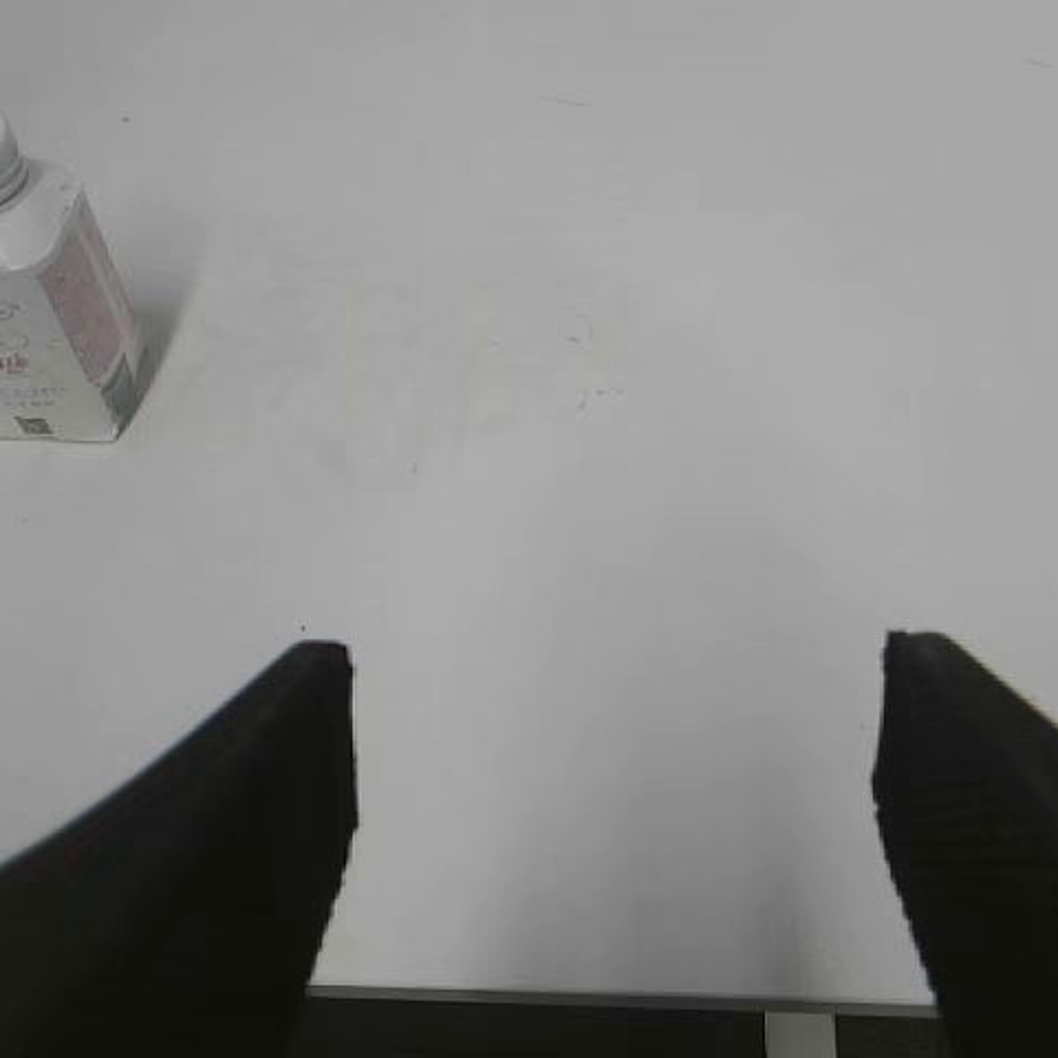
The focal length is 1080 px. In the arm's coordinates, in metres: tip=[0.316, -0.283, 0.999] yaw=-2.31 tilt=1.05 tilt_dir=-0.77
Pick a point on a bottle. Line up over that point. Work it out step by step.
Bottle: pixel (20, 309)
Where the gripper would land: (570, 1057)
Gap right in the image ≈ -0.191 m
Gap up in the image ≈ 0.220 m
Image right, in the arm's axes = (cos(yaw), sin(yaw)) = (cos(-2.31), sin(-2.31)) = (-0.674, -0.739)
Image up, in the arm's axes = (-sin(yaw), cos(yaw)) = (0.739, -0.674)
Move = gap right · image right + gap up · image up = -0.191 · (-0.674, -0.739) + 0.220 · (0.739, -0.674) = (0.291, -0.007) m
Goal = tip + move = (0.316, -0.283) + (0.291, -0.007) = (0.607, -0.290) m
Length of the move = √(0.291² + (-0.007)²) = 0.291 m
Already lined up (within 0.02 m)? 0.291 ≥ 0.02, so no
